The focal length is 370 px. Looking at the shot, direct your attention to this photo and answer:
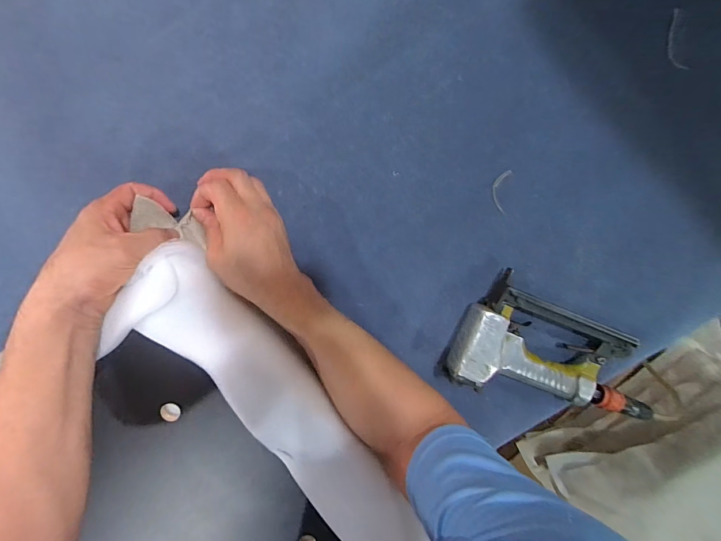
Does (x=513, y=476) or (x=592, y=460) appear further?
(x=592, y=460)

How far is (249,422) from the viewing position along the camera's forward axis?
1.177 ft

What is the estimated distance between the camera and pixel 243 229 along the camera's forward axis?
0.344m

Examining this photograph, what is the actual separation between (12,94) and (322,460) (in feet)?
1.689

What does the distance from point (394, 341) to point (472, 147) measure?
24.1cm

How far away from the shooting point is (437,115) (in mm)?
405

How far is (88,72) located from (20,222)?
18.2 centimetres

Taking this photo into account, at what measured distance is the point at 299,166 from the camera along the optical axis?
413 mm

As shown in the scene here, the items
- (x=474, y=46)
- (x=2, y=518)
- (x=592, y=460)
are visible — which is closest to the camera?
(x=2, y=518)

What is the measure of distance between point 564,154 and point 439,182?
0.134m

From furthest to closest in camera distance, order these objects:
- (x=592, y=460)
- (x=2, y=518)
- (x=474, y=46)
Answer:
1. (x=592, y=460)
2. (x=474, y=46)
3. (x=2, y=518)

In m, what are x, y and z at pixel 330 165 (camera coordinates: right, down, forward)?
(-0.034, -0.118, 0.411)

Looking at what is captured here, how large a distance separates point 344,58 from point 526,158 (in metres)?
0.226

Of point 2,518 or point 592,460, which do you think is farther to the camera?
point 592,460

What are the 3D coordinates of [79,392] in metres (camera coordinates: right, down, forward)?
(-0.248, 0.108, 0.323)

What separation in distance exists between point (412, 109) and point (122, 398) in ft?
1.434

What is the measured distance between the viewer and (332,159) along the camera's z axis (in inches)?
16.14

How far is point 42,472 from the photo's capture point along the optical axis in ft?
0.934

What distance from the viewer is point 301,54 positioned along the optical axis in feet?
1.284

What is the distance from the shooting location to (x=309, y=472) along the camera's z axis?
0.391m

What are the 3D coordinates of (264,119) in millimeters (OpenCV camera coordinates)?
(-105, -166, 401)

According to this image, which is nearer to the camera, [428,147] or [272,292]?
[272,292]

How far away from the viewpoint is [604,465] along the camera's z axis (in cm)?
90.2
